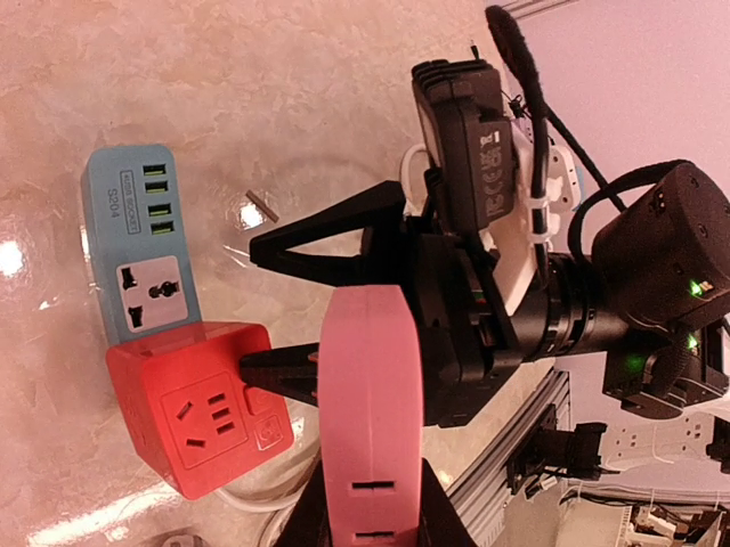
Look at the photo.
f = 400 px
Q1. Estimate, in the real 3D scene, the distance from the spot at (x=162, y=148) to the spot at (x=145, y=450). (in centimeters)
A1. 15.1 centimeters

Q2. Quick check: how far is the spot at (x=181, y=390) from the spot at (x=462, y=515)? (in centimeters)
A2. 43.9 centimeters

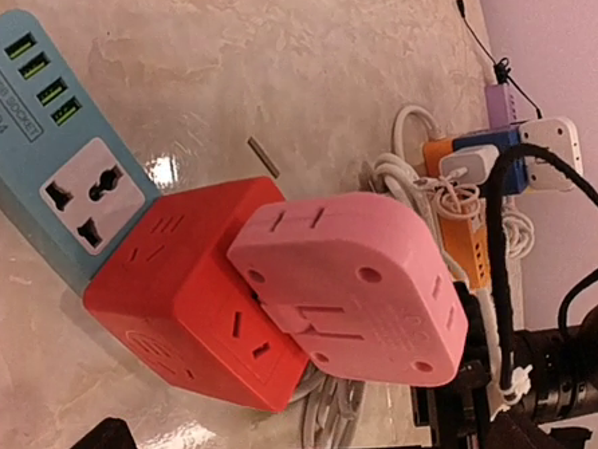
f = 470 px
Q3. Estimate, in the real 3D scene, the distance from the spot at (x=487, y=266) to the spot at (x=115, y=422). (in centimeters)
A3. 43.3 centimeters

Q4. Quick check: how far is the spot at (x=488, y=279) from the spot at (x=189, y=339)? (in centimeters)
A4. 39.9 centimeters

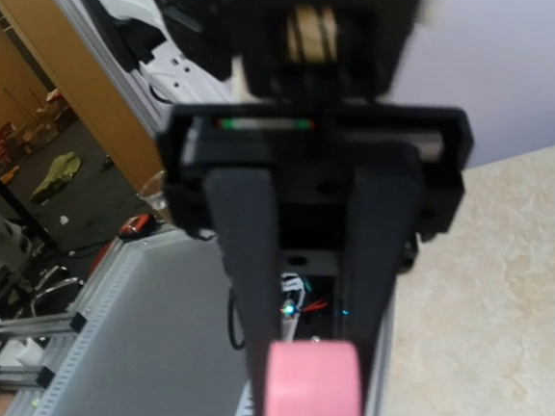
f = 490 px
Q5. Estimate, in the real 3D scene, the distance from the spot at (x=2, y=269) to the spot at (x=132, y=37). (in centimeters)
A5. 260.6 centimeters

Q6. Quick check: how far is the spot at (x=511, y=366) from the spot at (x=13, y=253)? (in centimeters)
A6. 283.3 centimeters

